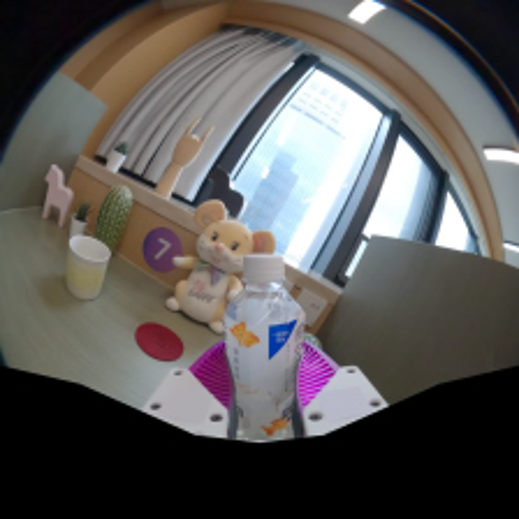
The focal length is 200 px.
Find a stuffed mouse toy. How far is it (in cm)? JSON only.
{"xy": [223, 246], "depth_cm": 39.8}
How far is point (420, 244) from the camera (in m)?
0.325
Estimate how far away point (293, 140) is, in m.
1.066
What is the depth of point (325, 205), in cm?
118.9
